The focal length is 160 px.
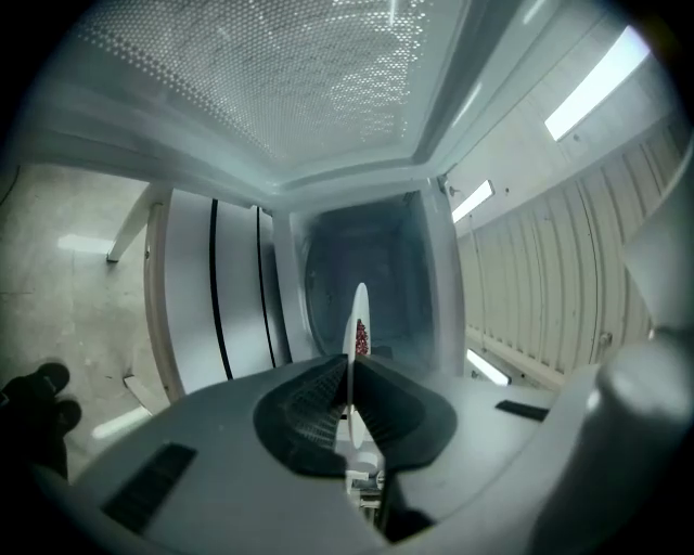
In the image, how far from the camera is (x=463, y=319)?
15.1 cm
